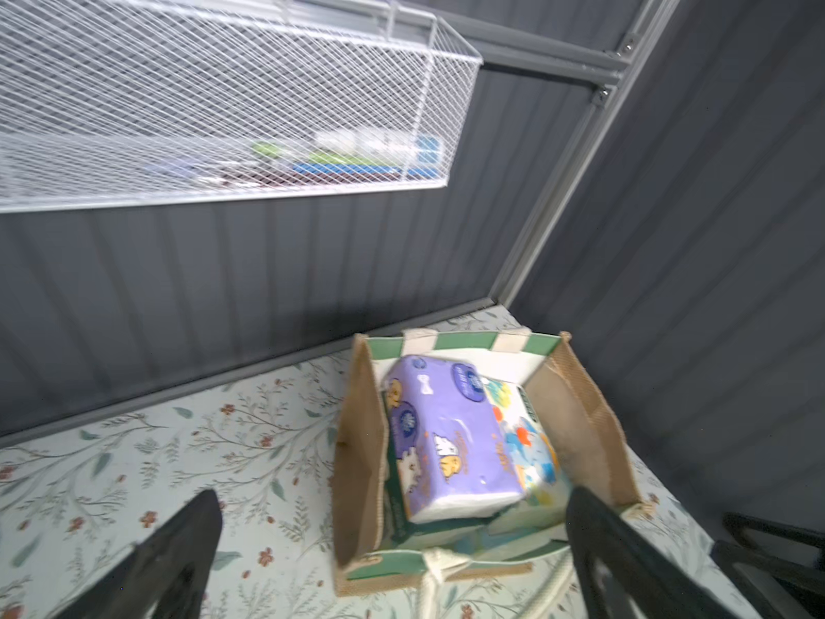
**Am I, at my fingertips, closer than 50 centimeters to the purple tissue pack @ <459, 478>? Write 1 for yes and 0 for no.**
1

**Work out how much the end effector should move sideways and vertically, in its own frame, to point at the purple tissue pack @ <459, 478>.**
right: 5.7 centimeters; down: 16.3 centimeters

